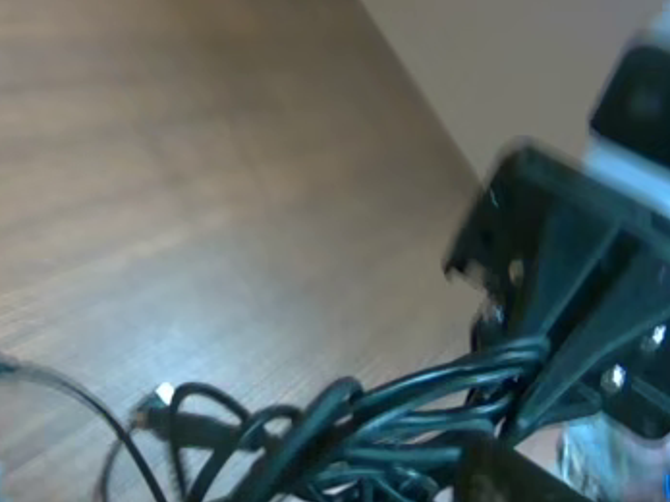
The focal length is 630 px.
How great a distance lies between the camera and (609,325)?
190 mm

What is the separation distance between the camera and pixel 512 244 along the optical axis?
242 millimetres

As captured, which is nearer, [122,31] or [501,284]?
[501,284]

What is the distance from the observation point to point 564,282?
0.199 metres

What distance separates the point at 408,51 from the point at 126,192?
2.133 feet

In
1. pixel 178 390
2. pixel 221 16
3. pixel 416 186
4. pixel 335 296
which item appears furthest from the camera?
pixel 416 186

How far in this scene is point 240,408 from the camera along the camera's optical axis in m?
0.417

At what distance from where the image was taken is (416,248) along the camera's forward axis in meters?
0.758

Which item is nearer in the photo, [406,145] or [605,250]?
[605,250]

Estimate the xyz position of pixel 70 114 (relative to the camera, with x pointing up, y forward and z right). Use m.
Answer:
(0.106, 0.458, -0.205)

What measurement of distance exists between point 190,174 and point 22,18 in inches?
7.30

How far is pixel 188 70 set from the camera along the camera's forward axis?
0.591m

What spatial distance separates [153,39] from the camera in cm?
57.4

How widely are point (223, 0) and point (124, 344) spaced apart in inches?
17.86

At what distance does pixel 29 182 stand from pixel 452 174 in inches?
25.69

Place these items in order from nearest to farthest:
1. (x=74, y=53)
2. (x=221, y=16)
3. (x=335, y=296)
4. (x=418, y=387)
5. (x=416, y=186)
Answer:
(x=418, y=387) < (x=74, y=53) < (x=335, y=296) < (x=221, y=16) < (x=416, y=186)

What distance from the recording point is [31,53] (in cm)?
45.5

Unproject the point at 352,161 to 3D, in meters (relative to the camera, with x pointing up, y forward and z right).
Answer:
(0.105, 0.744, 0.017)

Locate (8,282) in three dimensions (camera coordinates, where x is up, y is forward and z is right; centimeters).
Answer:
(-2.0, 36.3, -20.3)

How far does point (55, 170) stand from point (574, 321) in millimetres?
360

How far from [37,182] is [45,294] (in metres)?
0.085

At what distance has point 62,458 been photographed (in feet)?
1.127
